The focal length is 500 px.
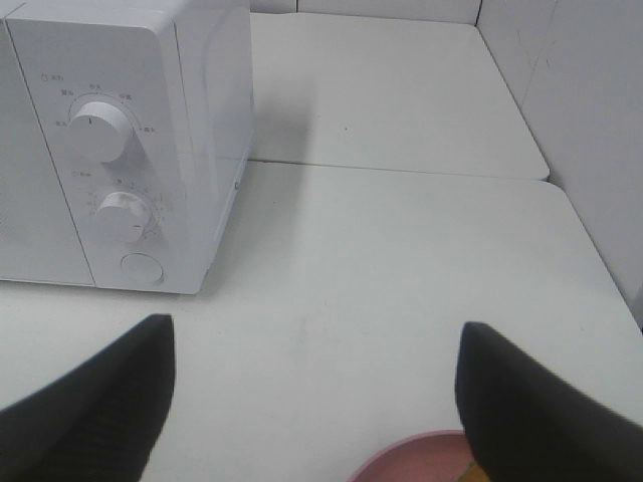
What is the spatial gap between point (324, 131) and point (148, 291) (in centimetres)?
32.7

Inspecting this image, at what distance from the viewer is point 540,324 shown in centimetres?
45.6

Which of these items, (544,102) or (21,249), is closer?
(21,249)

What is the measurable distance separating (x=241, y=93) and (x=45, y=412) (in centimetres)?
49.3

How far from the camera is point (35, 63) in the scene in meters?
0.311

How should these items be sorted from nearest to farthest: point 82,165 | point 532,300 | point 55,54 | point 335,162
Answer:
1. point 55,54
2. point 82,165
3. point 532,300
4. point 335,162

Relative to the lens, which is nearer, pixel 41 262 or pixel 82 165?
pixel 82 165

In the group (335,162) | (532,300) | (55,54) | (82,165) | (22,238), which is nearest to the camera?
(55,54)

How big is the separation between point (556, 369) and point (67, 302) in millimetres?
450

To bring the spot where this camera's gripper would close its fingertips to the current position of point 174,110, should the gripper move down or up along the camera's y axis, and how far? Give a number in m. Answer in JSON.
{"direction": "up", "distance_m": 0.113}

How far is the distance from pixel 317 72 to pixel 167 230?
1.613 ft

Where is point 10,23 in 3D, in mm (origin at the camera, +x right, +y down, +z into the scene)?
(-181, -116, 295)

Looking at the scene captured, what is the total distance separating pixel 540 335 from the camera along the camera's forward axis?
1.463 ft

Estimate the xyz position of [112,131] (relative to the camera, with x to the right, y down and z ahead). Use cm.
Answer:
(-13.3, -5.8, 32.0)

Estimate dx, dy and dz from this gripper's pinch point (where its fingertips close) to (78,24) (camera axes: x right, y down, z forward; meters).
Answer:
(-0.146, -0.154, 0.178)

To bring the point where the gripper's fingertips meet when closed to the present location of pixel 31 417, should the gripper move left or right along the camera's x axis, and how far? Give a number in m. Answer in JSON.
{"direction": "left", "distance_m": 0.050}

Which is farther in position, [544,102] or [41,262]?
[544,102]

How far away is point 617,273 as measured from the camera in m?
0.506

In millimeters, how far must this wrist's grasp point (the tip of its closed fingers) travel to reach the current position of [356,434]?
281

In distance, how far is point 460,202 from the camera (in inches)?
22.83

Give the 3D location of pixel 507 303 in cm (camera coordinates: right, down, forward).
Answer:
(17.3, 7.6, 47.2)

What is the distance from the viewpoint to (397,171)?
0.618 metres

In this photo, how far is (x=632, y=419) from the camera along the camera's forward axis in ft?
0.245

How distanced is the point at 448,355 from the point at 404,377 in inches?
1.77

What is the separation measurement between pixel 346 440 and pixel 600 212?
368 millimetres

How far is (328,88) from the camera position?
765 millimetres

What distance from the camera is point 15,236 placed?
40.8cm
